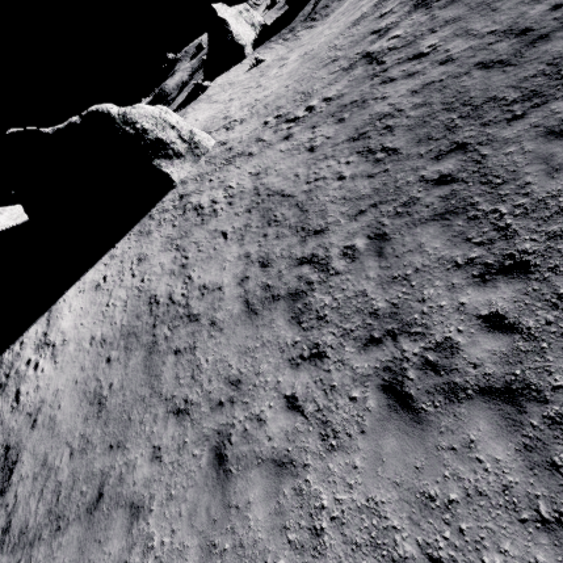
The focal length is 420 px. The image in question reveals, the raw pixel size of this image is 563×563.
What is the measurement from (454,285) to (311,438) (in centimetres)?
369

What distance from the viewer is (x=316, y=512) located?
21.6ft

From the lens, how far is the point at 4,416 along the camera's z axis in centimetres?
1777

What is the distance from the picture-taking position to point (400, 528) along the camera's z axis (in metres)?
5.56

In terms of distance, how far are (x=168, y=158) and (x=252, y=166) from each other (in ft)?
26.5

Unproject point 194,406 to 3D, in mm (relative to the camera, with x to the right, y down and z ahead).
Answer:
(-2051, 2990, 10577)

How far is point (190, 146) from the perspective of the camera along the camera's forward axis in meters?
25.8

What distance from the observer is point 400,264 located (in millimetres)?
8500

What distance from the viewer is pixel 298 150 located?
16413mm

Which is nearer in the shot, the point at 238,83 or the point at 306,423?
the point at 306,423

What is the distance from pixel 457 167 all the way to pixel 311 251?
4205 mm

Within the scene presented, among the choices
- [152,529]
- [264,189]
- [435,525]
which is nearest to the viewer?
[435,525]

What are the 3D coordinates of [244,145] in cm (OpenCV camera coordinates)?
(-185, -715, 2178)

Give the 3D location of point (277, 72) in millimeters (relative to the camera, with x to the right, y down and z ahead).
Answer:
(-227, -16194, 31835)

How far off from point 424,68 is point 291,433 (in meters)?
11.9

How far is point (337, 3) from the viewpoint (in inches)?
1866

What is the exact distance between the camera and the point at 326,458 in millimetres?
7042

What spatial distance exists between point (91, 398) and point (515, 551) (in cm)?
1333

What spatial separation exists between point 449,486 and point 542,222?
4.41 m

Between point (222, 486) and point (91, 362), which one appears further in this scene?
point (91, 362)

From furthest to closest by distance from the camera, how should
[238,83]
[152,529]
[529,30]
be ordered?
[238,83] > [529,30] > [152,529]

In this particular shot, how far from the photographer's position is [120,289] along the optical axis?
19207 mm

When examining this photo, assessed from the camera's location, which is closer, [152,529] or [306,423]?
[306,423]
